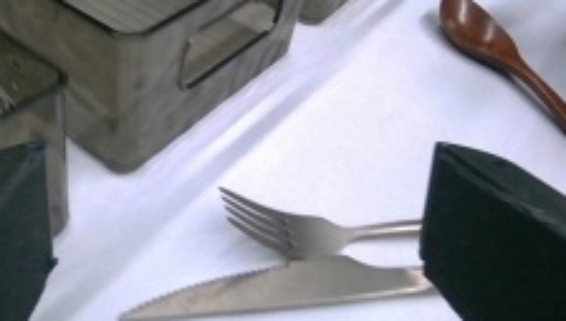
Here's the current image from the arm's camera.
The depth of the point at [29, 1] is 20.8 cm.
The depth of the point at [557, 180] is 31.4 cm.
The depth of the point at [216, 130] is 28.2 cm.
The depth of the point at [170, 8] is 34.9 cm.
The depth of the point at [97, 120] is 23.0 cm.
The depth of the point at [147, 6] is 34.6 cm.
